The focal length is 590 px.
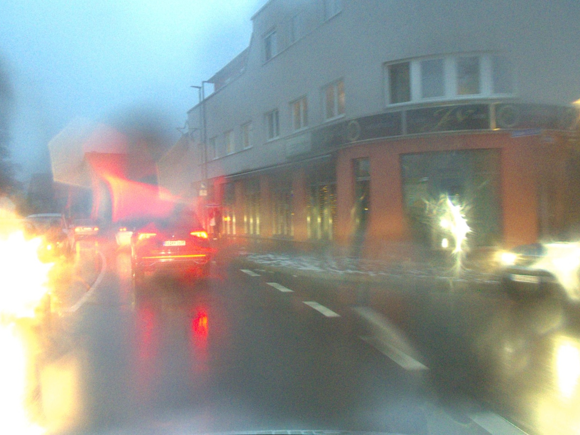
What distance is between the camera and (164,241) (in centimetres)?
1299

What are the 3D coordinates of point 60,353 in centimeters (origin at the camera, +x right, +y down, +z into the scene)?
(-260, 146, 656)

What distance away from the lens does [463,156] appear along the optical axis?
18114 millimetres

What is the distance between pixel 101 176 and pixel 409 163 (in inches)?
1993

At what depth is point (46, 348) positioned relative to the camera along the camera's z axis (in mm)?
6718

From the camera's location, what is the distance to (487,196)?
19.3 meters

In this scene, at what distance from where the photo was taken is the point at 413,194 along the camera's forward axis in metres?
18.8

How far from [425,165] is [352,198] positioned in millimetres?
2941

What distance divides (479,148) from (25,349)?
17.6 meters

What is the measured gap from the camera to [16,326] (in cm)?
843

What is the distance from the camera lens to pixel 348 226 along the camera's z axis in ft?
67.8

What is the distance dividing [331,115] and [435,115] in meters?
5.11

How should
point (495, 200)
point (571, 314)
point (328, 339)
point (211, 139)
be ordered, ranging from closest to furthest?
1. point (328, 339)
2. point (571, 314)
3. point (495, 200)
4. point (211, 139)

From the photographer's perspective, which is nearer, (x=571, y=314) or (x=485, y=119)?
(x=571, y=314)

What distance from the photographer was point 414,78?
18.4 meters

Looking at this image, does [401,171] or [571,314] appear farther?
[401,171]

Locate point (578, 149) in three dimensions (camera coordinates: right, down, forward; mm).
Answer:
(8610, -1950, 17745)

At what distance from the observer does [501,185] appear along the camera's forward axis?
1800 cm

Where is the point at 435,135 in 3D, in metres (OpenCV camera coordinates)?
(4.46, -2.40, 18.12)

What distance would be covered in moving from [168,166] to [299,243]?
90.0ft

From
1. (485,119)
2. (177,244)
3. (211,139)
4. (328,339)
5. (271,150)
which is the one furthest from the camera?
(211,139)

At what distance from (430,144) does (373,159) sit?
6.43ft
